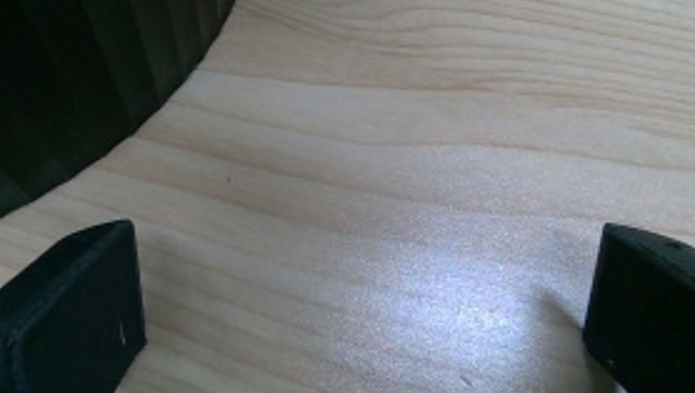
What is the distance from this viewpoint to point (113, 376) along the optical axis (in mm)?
76

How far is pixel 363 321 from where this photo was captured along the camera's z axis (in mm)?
100

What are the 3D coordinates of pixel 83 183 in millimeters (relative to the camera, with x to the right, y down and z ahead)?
(-55, -3, 111)

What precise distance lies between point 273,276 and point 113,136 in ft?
0.151

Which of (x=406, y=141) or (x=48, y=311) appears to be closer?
(x=48, y=311)

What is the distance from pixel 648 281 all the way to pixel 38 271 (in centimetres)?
8.1

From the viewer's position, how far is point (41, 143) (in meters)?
0.098

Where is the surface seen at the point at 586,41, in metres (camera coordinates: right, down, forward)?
(0.060, -0.039, 0.141)

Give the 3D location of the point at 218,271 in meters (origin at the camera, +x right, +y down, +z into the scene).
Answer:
(-0.025, 0.015, 0.103)

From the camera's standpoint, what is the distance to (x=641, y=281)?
77 mm

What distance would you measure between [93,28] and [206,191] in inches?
1.46

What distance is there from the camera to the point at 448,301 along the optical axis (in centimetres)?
10.4

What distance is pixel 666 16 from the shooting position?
0.482ft

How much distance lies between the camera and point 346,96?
12.7 centimetres

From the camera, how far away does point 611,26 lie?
144mm

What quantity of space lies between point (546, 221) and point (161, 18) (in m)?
0.088

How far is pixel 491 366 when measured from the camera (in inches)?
3.85

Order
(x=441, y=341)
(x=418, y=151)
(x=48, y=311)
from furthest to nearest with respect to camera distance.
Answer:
(x=418, y=151), (x=441, y=341), (x=48, y=311)

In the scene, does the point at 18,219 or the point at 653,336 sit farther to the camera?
the point at 18,219

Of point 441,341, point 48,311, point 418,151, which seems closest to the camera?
point 48,311

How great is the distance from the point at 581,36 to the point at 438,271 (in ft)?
0.253

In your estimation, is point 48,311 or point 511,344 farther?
point 511,344

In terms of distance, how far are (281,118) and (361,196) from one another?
26 millimetres
